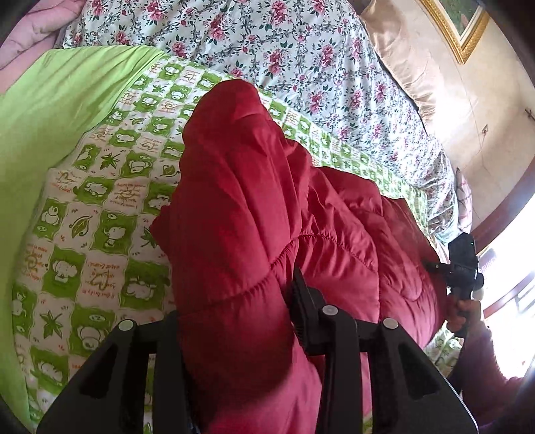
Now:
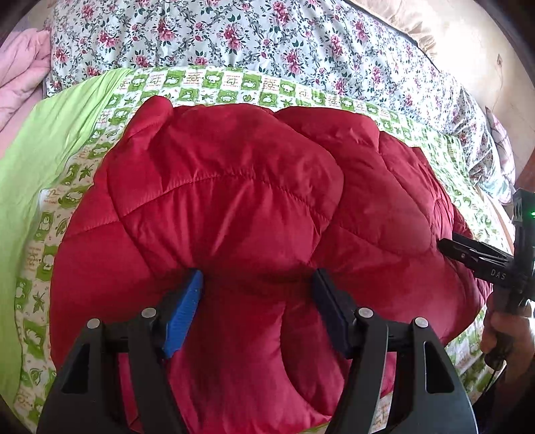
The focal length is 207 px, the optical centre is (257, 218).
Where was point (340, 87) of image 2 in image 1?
[344, 134]
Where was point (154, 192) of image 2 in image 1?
[284, 239]
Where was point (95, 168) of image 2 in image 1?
[123, 159]
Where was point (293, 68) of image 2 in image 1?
[313, 107]
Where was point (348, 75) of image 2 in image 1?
[355, 126]
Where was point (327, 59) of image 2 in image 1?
[343, 108]
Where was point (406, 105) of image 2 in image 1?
[391, 160]
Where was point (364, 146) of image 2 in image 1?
[377, 215]
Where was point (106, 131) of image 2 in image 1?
[130, 116]
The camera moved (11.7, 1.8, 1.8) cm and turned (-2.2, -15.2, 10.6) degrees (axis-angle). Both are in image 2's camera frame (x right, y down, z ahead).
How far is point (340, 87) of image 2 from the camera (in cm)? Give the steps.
In image 1: (344, 134)
Lens distortion: too large to triangulate
Depth by eye ~ 42.6 cm
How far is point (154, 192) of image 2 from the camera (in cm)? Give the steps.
In image 1: (284, 239)
Lens distortion: too large to triangulate
Depth by eye ~ 11.1 cm
